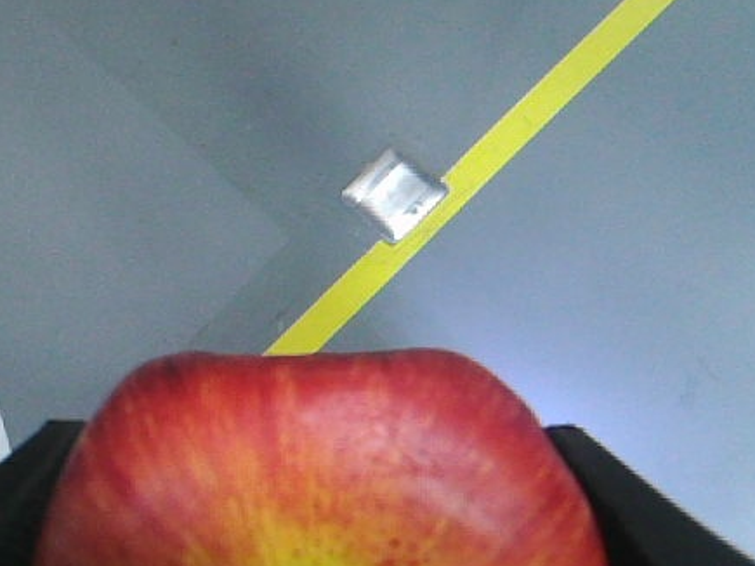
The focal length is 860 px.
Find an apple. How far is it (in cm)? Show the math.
Pixel: (321, 533)
Edge pixels: (40, 532), (597, 532)
Span in the image = 597 − 40 = 557 px
True span ≈ 6.2 cm
Distance = focal length × true span ÷ span in the image = 860 × 6.2 ÷ 557 = 9.6 cm
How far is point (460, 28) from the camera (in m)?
1.320
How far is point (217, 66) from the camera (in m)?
1.401
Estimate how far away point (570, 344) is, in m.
1.086
